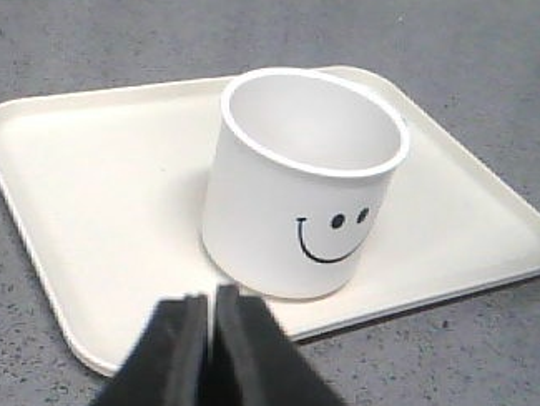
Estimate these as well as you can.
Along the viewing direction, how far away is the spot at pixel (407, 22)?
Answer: 73.7 centimeters
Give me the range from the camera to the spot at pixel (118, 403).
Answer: 8.7 centimeters
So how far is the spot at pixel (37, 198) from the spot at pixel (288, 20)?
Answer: 32.6 centimeters
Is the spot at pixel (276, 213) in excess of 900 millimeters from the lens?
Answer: Nope
